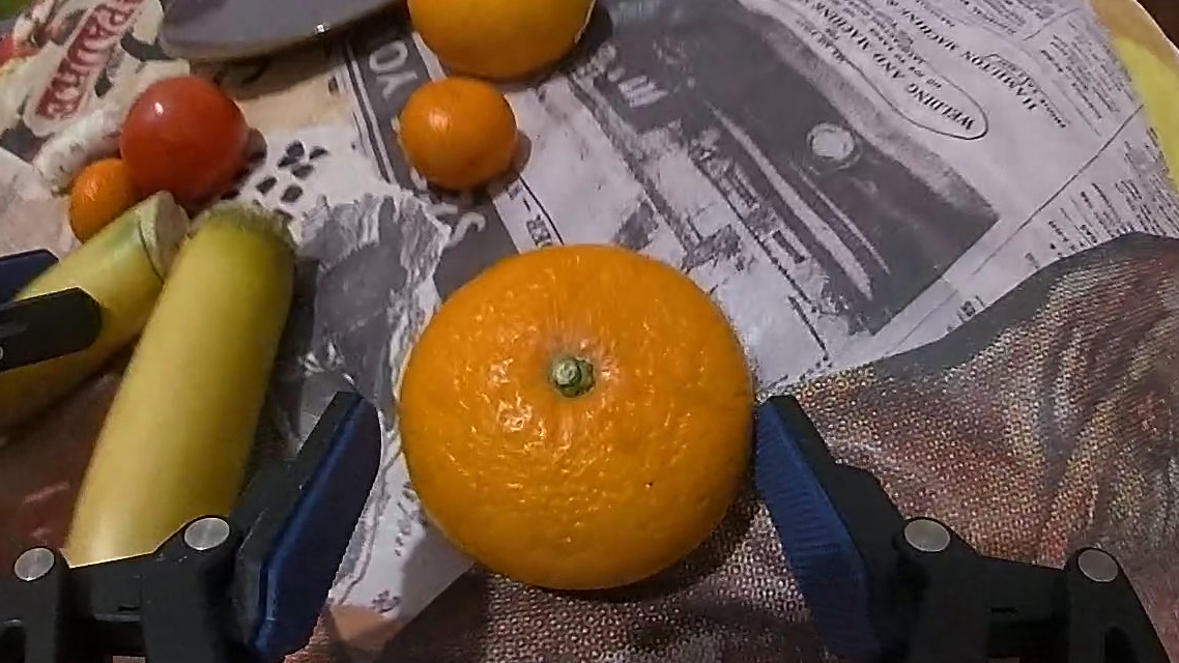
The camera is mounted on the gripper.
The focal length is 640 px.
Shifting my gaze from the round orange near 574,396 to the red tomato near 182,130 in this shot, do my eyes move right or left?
left
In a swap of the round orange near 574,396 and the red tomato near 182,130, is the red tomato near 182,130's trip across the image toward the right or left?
right
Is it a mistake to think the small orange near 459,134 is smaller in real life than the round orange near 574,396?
no
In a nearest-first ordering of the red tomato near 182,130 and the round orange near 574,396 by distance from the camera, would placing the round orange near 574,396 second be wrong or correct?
wrong
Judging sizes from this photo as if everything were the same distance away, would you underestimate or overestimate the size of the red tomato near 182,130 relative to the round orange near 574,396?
underestimate
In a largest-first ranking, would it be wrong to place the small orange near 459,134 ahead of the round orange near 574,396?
yes
